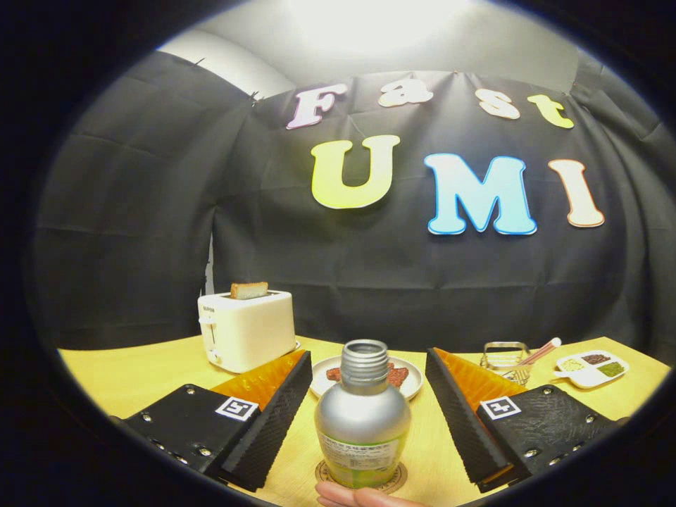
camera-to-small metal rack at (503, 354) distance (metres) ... 0.400
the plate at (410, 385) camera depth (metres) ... 0.275
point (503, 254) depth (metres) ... 0.511
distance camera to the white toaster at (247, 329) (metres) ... 0.368
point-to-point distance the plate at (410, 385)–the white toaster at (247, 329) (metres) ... 0.289
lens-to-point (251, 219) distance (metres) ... 0.852
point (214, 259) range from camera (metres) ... 0.918
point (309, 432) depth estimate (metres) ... 0.192
